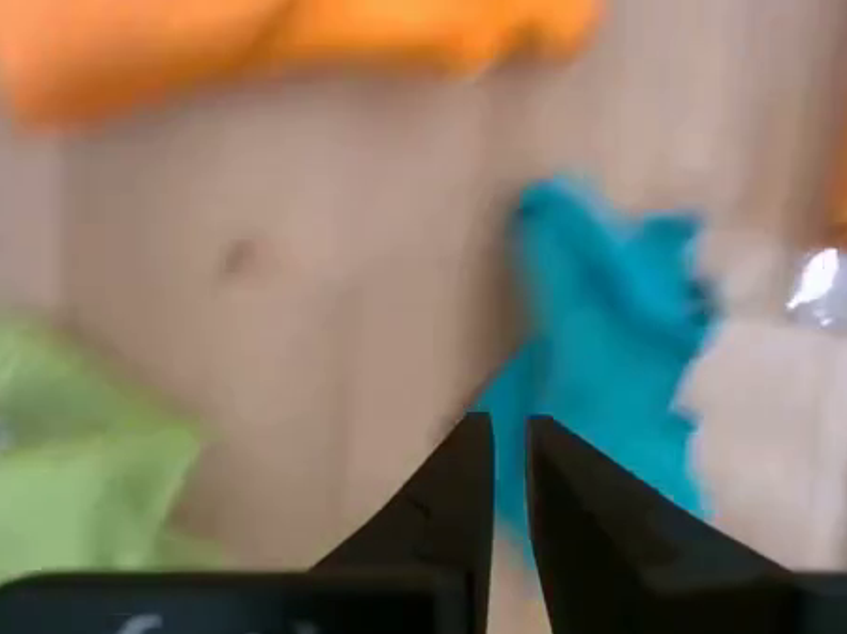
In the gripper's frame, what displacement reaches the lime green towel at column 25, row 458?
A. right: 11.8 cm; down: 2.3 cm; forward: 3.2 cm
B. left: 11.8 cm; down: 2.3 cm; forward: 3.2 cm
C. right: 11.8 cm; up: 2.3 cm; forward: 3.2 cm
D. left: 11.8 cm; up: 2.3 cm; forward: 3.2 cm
B.
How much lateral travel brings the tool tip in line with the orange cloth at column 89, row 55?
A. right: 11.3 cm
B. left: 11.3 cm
B.
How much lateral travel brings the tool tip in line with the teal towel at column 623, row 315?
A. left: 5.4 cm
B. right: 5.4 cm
B.
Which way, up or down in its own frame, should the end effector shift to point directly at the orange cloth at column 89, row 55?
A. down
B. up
B.
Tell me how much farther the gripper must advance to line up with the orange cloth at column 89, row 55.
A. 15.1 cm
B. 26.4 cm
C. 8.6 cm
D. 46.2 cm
C.
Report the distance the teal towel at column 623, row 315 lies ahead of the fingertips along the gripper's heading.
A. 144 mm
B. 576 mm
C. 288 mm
A.
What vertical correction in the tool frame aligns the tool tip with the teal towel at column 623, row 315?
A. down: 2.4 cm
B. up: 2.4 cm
A.
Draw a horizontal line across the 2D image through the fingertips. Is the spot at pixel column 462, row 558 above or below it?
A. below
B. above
A.
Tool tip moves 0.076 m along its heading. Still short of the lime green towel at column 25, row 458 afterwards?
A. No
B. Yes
A.
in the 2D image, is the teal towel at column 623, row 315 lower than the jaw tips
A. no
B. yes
A.
